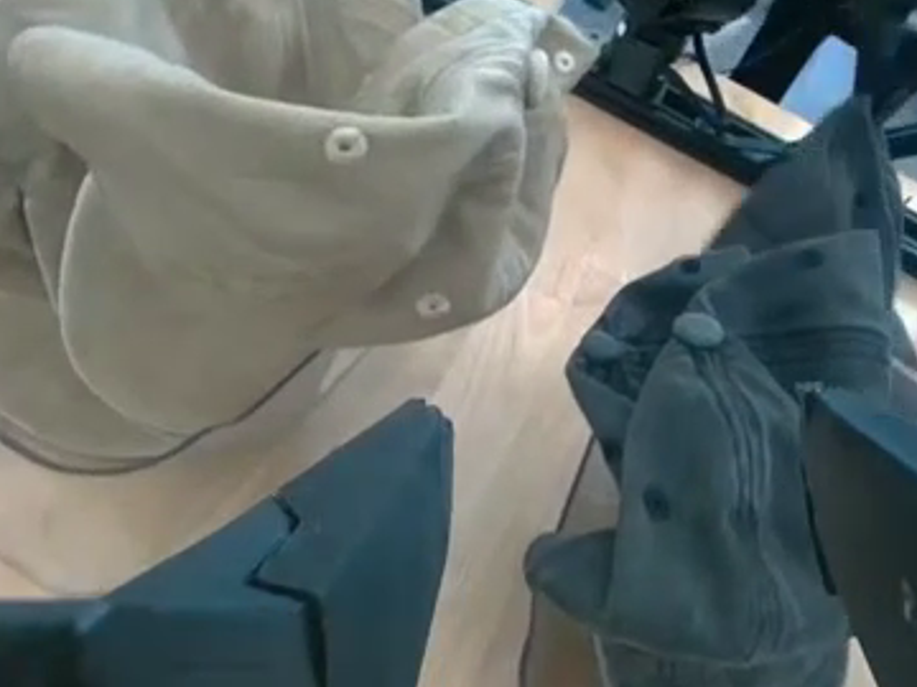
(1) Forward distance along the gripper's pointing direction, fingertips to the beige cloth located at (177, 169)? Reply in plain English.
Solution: The approach-axis offset between the TCP and the beige cloth located at (177, 169) is 8.4 centimeters.
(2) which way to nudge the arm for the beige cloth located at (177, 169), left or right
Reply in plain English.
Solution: To reach the beige cloth located at (177, 169), the hand has to go left.
